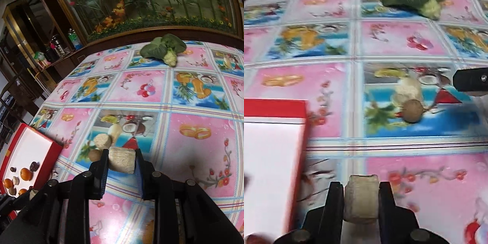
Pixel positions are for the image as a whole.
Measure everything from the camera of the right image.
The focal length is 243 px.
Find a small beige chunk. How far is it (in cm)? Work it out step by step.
Location: (361, 204)
Edge pixels: (360, 223), (362, 175)
Apparent span = √((362 − 360)² + (223 − 175)²) = 48 px
True span ≈ 2.4 cm
Depth = focal length × true span / apparent span = 243 × 2.4 / 48 = 12.1 cm
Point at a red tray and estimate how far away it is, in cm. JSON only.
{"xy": [300, 112], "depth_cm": 22.0}
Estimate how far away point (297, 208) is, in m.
0.173
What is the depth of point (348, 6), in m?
0.475
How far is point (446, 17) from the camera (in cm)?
44.0
